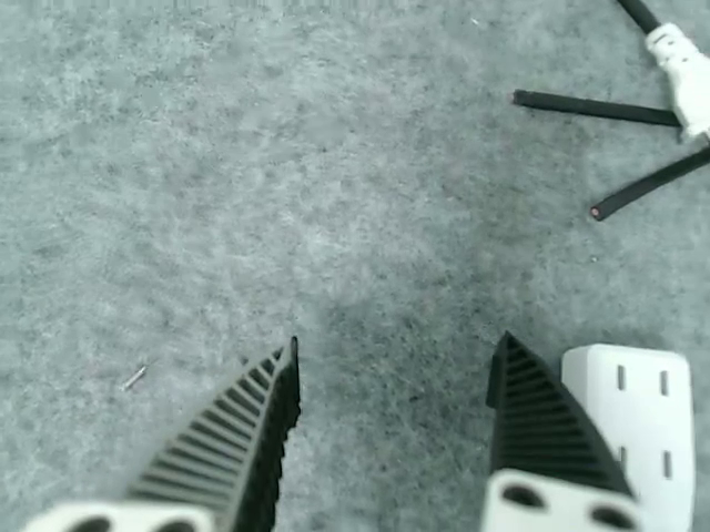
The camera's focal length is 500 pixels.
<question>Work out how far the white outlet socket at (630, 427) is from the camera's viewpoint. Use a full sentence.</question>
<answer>The range from the camera to the white outlet socket at (630, 427) is 128mm.</answer>
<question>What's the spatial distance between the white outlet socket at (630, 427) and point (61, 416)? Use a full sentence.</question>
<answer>distance from the white outlet socket at (630, 427) to point (61, 416) is roughly 153mm</answer>
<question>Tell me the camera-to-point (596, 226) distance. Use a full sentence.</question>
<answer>In camera coordinates, point (596, 226) has a depth of 150mm.</answer>
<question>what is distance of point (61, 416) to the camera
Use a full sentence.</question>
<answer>Relative to the camera, point (61, 416) sits at a depth of 143mm.</answer>
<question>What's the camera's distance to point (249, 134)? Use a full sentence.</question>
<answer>Along the camera's viewing axis, point (249, 134) is 154mm out.</answer>
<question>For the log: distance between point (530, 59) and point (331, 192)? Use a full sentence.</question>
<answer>As the crow flies, point (530, 59) to point (331, 192) is 72mm.</answer>
